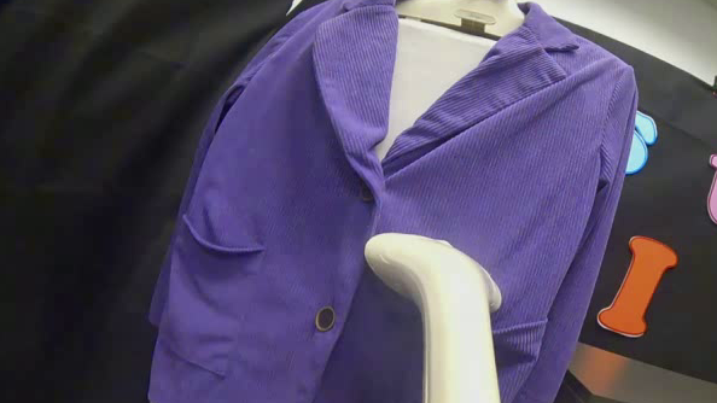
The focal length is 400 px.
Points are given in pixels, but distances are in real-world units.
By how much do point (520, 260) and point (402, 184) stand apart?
12.8 cm

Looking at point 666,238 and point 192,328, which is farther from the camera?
point 666,238

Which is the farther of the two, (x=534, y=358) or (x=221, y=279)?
(x=221, y=279)

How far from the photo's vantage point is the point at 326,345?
319 millimetres

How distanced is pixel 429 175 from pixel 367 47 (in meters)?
0.184

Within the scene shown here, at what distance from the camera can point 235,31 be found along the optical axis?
1130mm

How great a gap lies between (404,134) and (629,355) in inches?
38.99

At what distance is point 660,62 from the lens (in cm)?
99.9

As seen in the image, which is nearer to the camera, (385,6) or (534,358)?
(534,358)

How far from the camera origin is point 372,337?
31.6 centimetres

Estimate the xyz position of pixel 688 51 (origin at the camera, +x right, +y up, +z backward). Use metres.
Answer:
(1.478, 0.992, -1.323)

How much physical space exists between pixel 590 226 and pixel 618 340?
2.602 feet

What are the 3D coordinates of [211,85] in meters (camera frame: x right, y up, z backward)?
(-0.467, 0.420, -1.114)

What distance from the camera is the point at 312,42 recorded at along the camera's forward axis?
422 mm

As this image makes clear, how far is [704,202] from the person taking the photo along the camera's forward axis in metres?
0.844

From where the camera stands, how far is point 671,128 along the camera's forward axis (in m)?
0.925

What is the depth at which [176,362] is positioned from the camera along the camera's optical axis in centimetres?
37.1
